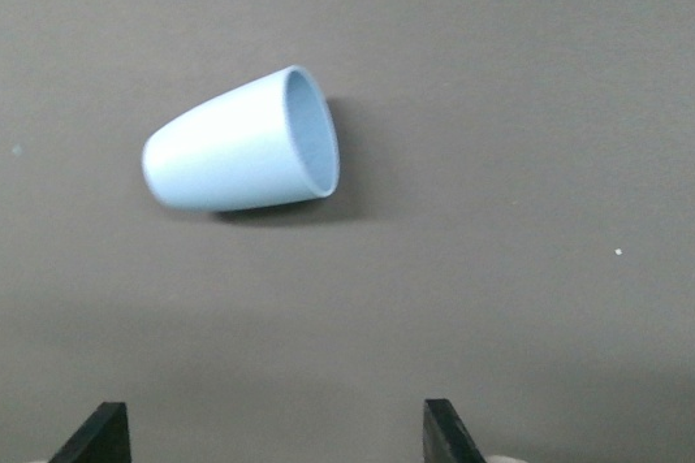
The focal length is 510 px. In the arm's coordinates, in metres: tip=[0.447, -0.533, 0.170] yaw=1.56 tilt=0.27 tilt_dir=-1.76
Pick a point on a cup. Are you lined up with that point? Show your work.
Cup: pixel (258, 146)
Spot straight below the gripper: (366, 323)
Error right in the picture ≈ -0.042 m
Error up in the picture ≈ 0.109 m
Picture right, in the arm's axes = (cos(yaw), sin(yaw)) = (cos(1.56), sin(1.56)) = (0.011, 1.000)
Picture up, in the arm's axes = (-sin(yaw), cos(yaw)) = (-1.000, 0.011)
Move = error right × picture right + error up × picture up = -0.042 × (0.011, 1.000) + 0.109 × (-1.000, 0.011) = (-0.109, -0.041) m
Goal = tip + move = (0.447, -0.533) + (-0.109, -0.041) = (0.338, -0.574) m
Distance to move = √((-0.109)² + (-0.041)²) = 0.116 m
Lined up (within 0.02 m)? 0.116 ≥ 0.02, so no
